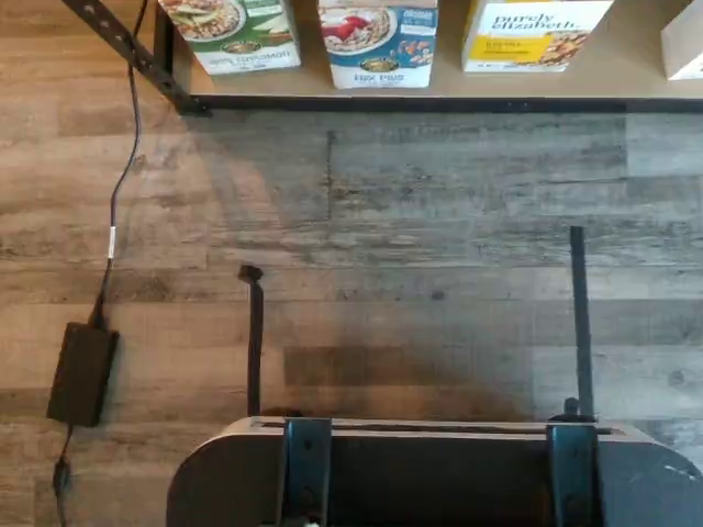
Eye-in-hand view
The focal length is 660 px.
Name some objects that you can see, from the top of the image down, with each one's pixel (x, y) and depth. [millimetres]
- white and yellow box: [501, 35]; 753 mm
- green oatmeal box: [226, 36]; 777 mm
- blue oatmeal box: [386, 43]; 752 mm
- wooden shelf: [622, 60]; 868 mm
- black power adapter: [82, 371]; 953 mm

